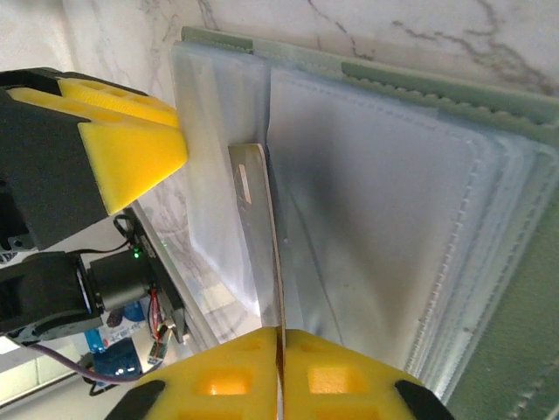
Question: Would the left arm have the shorter reach to the card holder located at (454, 97), if arms stood at the photo's left and right edges?
Answer: no

Question: Turning the picture 90 degrees clockwise into portrait, which half would hold the card holder located at (454, 97), the bottom or top?
Answer: bottom

